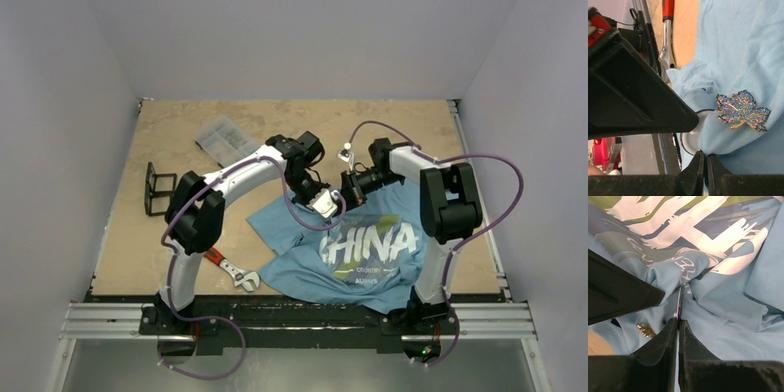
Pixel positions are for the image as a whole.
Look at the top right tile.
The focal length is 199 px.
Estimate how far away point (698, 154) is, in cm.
12.9
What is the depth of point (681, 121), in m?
0.15
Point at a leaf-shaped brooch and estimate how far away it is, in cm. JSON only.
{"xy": [743, 111], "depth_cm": 14.9}
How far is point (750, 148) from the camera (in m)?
0.17
